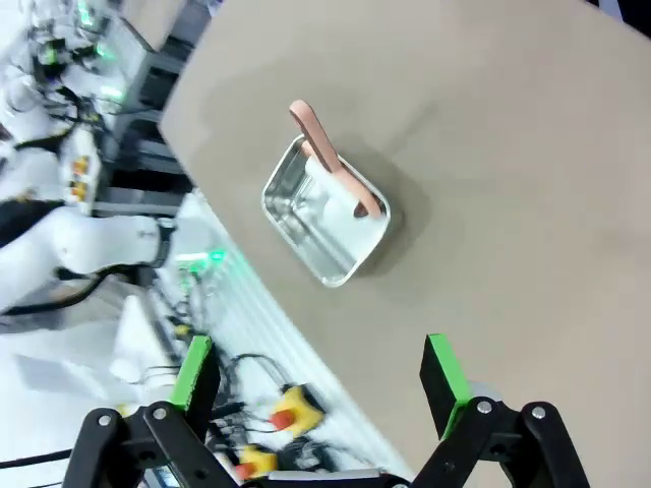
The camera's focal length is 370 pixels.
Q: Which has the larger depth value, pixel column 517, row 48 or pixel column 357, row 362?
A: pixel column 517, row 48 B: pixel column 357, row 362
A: B: pixel column 357, row 362
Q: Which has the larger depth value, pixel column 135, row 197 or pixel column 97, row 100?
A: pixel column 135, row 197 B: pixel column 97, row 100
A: A: pixel column 135, row 197
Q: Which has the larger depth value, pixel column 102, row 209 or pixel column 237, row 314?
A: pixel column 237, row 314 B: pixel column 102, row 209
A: B: pixel column 102, row 209
